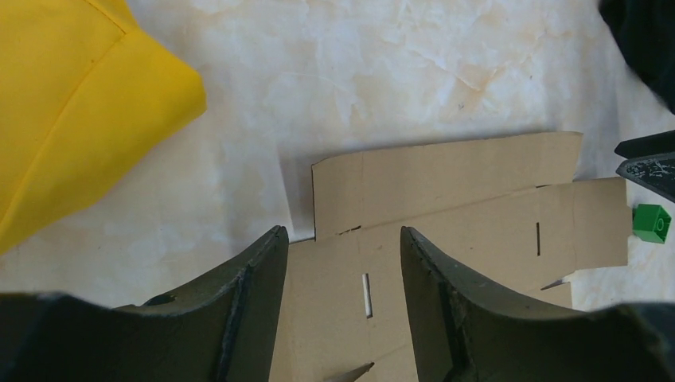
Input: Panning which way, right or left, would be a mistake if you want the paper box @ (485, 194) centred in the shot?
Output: left
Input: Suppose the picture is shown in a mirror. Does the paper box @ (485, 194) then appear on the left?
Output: yes
